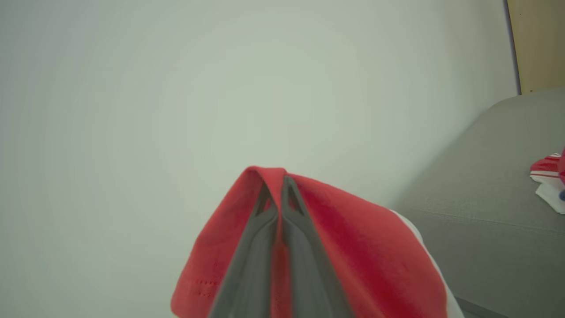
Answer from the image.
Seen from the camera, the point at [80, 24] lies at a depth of 303 mm.
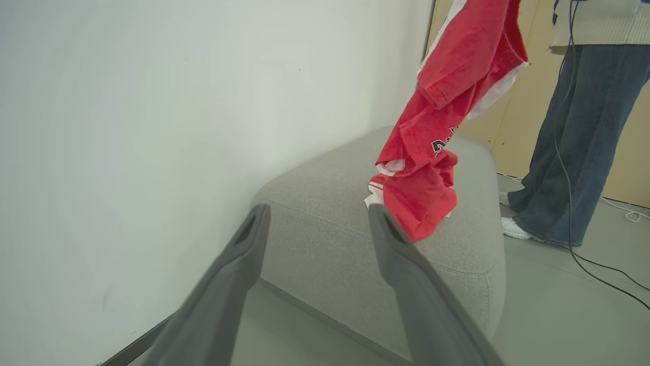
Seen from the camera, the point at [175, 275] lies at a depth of 564 mm.
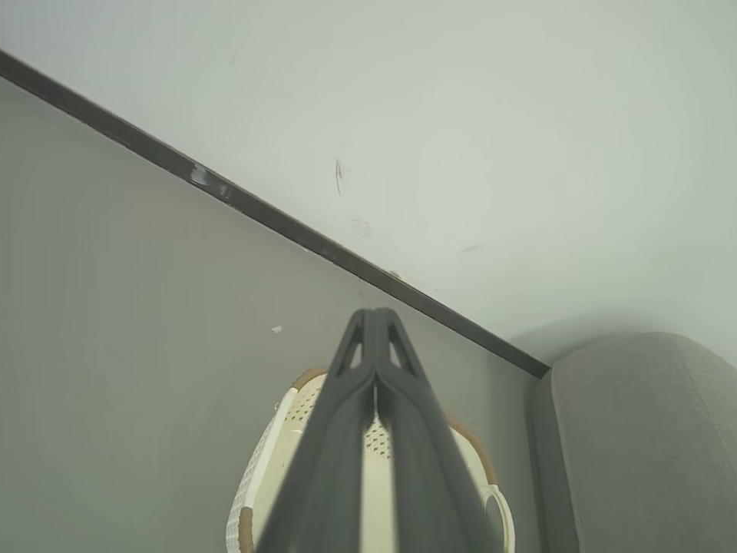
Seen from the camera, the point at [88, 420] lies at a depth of 409 mm.
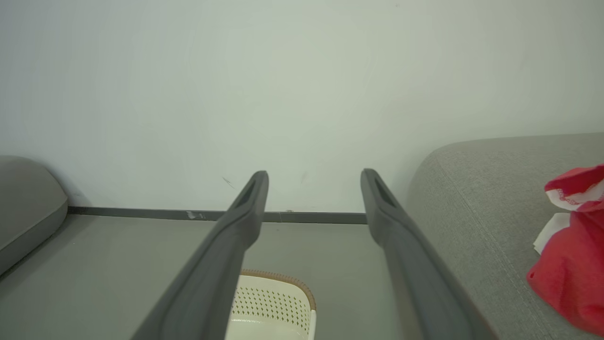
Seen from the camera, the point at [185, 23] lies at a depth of 527 mm.
